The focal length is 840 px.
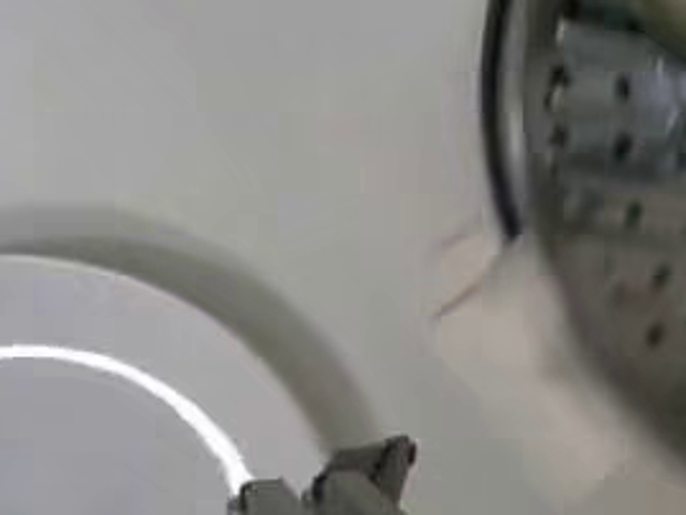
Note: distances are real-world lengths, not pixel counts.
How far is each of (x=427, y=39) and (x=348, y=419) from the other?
0.211m

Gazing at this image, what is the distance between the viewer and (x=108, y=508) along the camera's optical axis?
0.481m

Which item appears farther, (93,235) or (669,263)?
(93,235)

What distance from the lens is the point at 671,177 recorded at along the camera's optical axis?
304 millimetres

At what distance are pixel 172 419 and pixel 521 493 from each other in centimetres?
19.7

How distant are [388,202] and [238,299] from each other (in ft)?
0.310

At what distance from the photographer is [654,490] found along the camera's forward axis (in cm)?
47.3

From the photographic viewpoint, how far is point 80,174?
18.05 inches

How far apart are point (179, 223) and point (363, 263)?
0.096 meters

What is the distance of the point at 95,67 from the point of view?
450 millimetres

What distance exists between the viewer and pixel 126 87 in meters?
0.451

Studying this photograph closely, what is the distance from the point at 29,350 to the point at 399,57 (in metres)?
0.240

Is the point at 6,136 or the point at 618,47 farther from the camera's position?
the point at 6,136

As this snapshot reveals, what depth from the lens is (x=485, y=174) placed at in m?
0.448

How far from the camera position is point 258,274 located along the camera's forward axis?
46.3 centimetres

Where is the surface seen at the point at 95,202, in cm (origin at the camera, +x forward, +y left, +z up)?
(46.0, 12.1, 2.8)

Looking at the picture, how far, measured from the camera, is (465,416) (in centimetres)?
47.1

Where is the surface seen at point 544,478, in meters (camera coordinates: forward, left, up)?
(0.475, -0.117, -0.129)

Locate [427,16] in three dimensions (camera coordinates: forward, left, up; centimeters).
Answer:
(43.6, -4.4, 12.5)

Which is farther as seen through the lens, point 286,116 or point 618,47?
point 286,116

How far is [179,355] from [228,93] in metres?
0.136
